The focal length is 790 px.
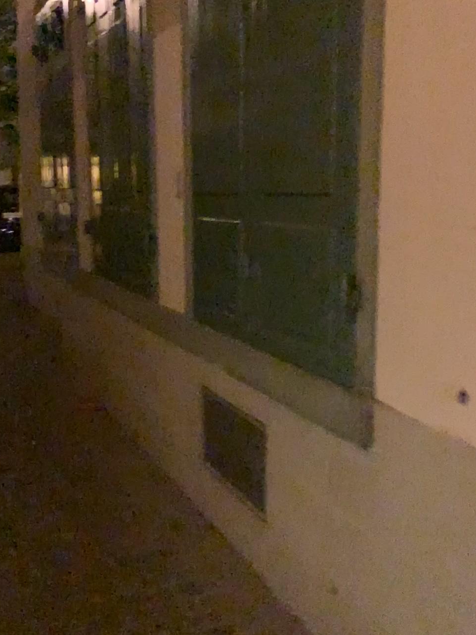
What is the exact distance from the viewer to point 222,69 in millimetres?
3138

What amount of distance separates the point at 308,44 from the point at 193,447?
2000mm

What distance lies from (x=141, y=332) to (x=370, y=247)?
2.41 m

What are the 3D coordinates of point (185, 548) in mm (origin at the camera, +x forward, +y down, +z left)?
(3246, 929, 212)

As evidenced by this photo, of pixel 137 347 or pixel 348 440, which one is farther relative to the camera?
pixel 137 347

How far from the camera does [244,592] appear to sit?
292cm

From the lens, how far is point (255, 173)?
291cm

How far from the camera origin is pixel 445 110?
6.13ft

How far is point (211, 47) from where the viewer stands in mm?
3245

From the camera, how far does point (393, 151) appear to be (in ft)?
6.91

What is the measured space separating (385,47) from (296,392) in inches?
44.1

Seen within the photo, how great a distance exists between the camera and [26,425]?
4800mm

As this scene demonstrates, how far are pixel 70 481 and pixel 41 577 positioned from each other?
0.95m

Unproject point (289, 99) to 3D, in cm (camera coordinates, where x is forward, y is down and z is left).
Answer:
(263, -73, -17)

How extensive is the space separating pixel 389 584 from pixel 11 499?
212 cm

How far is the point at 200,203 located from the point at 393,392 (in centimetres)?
157

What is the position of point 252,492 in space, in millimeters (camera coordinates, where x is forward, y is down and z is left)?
(3162, 688, -56)

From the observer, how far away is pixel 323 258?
2.51 m

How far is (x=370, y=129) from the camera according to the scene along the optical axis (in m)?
2.24
